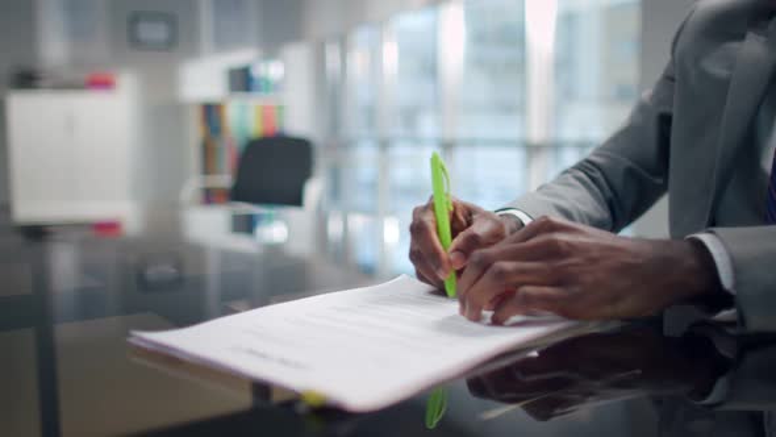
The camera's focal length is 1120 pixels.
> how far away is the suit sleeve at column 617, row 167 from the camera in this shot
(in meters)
Approx. 1.308 meters
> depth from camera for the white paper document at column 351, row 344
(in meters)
Approx. 0.844 meters
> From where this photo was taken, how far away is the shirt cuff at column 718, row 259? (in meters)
Approx. 0.895 meters
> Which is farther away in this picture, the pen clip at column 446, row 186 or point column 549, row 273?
The pen clip at column 446, row 186
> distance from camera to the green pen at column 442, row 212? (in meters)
Approx. 1.029 meters
